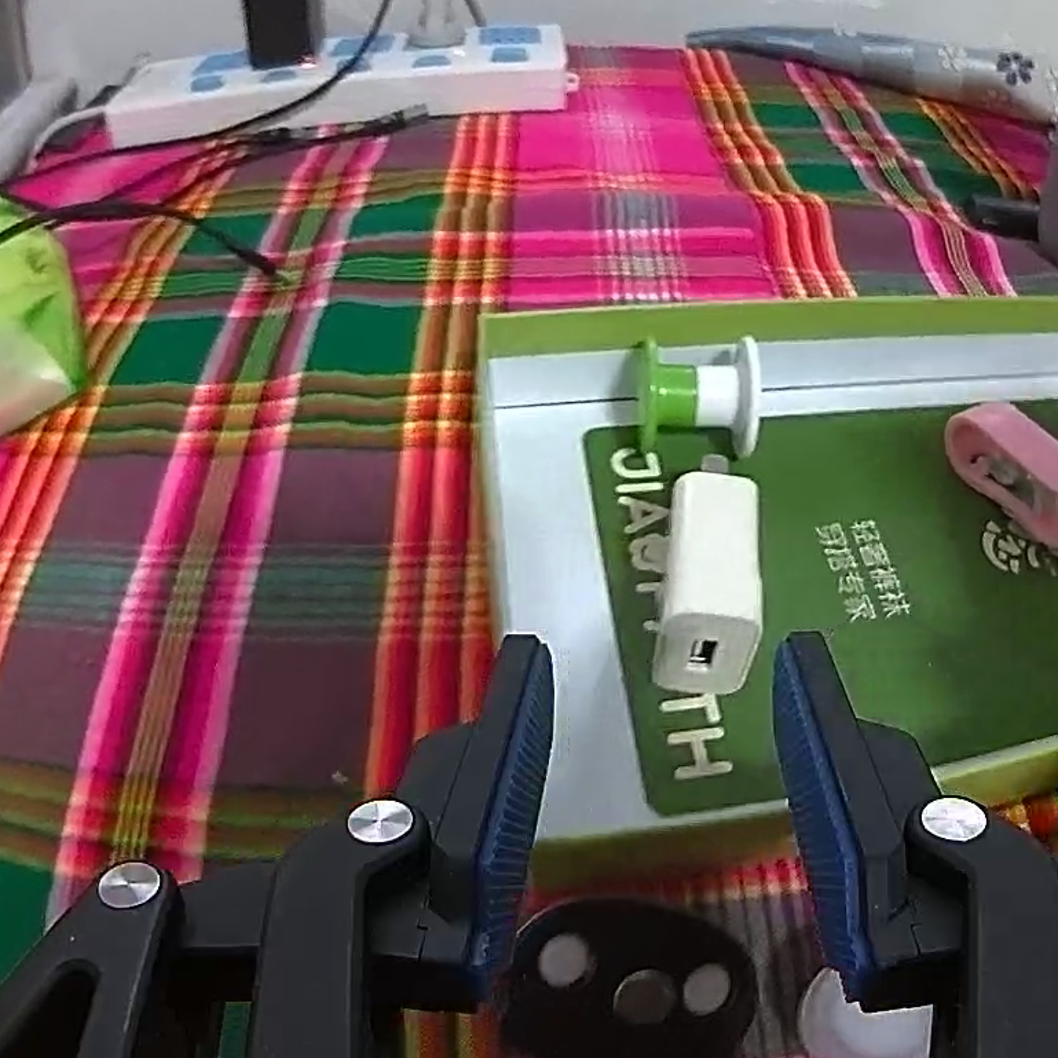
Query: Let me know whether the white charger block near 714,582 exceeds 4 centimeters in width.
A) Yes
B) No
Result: B
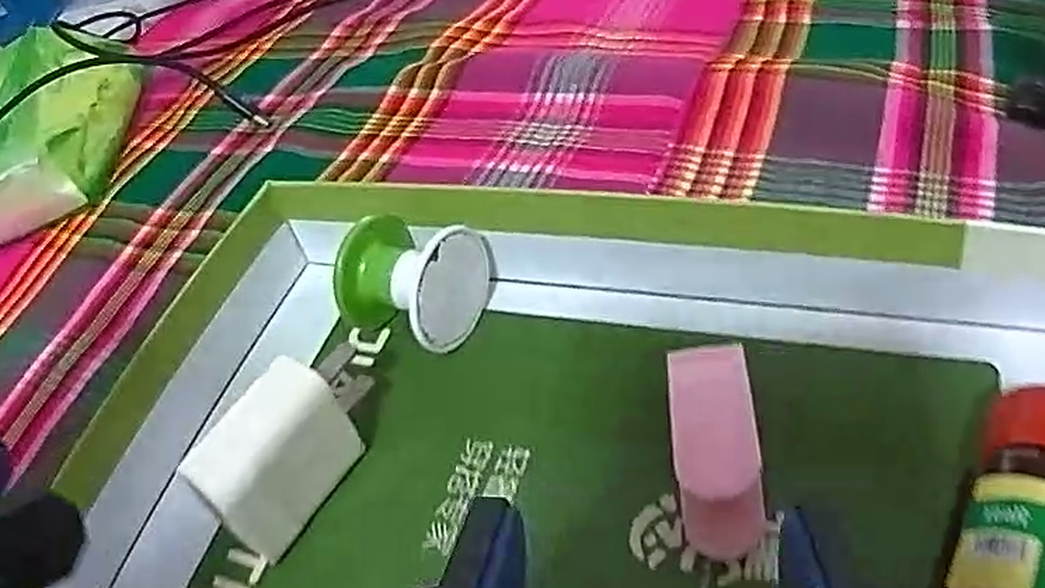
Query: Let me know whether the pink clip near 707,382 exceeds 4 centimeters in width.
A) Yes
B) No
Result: B
